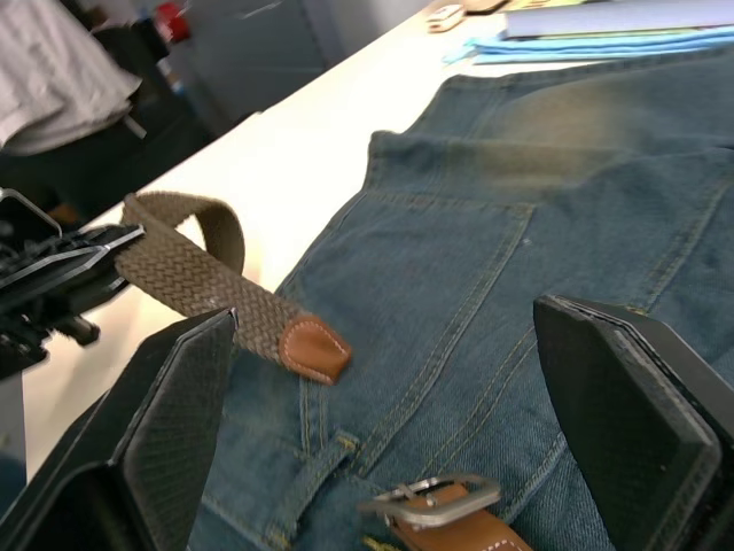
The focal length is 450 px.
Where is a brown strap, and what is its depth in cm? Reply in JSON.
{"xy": [195, 280], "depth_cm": 23.6}
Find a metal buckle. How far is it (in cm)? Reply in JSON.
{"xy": [447, 511], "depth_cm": 15.1}
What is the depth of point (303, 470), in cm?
21.4
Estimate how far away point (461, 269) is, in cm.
28.1
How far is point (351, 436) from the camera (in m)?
0.22
